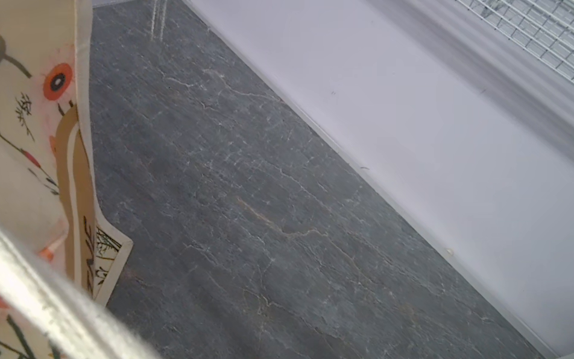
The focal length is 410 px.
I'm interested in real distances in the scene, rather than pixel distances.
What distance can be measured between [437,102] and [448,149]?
57 millimetres

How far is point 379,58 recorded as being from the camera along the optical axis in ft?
1.932

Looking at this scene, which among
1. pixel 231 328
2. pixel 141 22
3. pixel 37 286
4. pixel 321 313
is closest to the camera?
pixel 37 286

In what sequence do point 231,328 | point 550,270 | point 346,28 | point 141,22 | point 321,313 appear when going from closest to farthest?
point 231,328 → point 321,313 → point 550,270 → point 346,28 → point 141,22

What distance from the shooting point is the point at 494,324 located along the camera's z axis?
1.760ft

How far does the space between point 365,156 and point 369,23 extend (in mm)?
169

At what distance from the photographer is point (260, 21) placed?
0.685 metres

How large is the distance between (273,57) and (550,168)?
397 millimetres

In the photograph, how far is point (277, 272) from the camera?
46.1cm

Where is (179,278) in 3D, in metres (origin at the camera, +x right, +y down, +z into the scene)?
(-0.113, 0.098, 0.408)

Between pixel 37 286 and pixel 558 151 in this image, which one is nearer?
pixel 37 286

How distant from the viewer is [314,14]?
62.7 centimetres

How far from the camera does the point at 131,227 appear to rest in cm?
42.2

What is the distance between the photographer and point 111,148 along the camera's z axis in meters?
0.479

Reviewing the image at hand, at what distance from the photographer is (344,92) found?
0.633m

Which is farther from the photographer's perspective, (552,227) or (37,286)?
(552,227)

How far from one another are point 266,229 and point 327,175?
141 millimetres

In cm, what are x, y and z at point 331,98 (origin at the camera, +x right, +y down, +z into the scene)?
(5.9, -11.2, 65.0)

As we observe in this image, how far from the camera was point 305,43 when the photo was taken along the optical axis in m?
0.648

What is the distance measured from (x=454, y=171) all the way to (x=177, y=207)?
35.6 centimetres

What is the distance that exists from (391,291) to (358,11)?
0.342 meters

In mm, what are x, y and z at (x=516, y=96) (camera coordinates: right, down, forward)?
(243, -81, 514)

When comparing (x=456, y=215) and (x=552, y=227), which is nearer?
(x=552, y=227)
